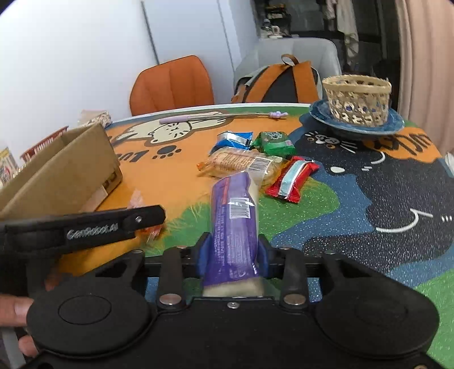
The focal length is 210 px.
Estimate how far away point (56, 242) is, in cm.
8.6
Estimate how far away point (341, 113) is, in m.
0.269
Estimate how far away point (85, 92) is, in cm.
76.4
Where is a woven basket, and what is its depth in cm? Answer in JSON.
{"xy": [356, 99], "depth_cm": 23.3}
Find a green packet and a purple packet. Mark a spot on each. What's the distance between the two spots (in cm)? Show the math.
Green packet: pixel (274, 142), depth ≈ 23.9 cm
Purple packet: pixel (234, 224), depth ≈ 12.9 cm
Difference across the image ≈ 8.8 cm
Depth difference = 23.9 - 12.9 = 11.0 cm
Straight-line distance = √(difference across the image² + depth difference²) = √(8.8² + 11.0²) = 14.1 cm
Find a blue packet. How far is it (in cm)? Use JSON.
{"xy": [234, 139], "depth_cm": 28.0}
